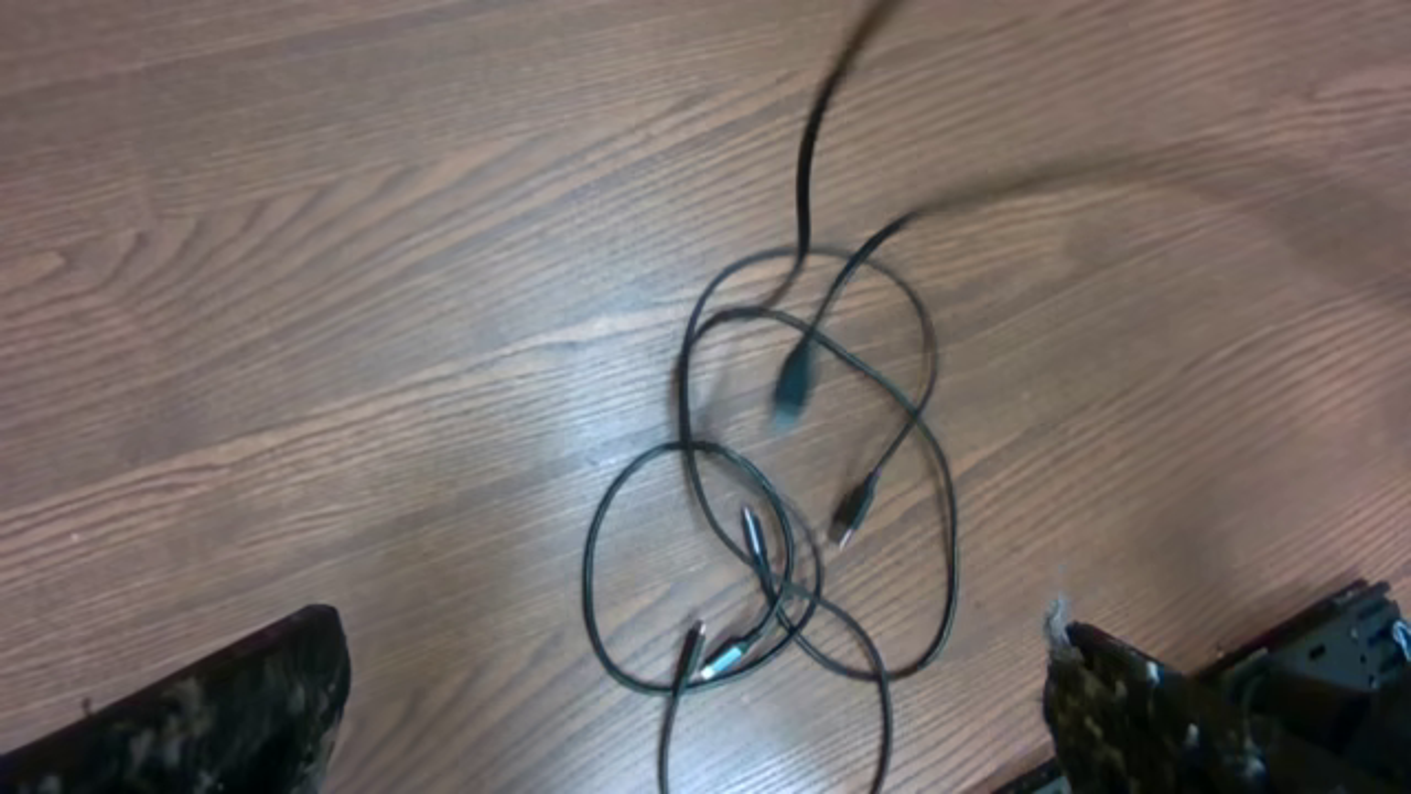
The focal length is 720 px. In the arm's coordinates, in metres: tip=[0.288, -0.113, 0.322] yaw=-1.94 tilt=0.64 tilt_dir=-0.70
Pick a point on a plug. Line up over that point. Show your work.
Plug: at (854, 506)
Spot straight below the gripper: (571, 534)
Gap right in the picture ≈ 0.177 m
Gap up in the picture ≈ 0.017 m
Picture right, in the arm's axes = (cos(yaw), sin(yaw)) = (cos(-1.94), sin(-1.94)) = (-0.361, -0.933)
Picture up, in the arm's axes = (-sin(yaw), cos(yaw)) = (0.933, -0.361)
Move = gap right × picture right + gap up × picture up = 0.177 × (-0.361, -0.933) + 0.017 × (0.933, -0.361) = (-0.048, -0.171) m
New position = tip + move = (0.288, -0.113) + (-0.048, -0.171) = (0.240, -0.284) m
Length of the move = √((-0.048)² + (-0.171)²) = 0.178 m
Already lined up (within 0.02 m)? 0.178 ≥ 0.02, so no
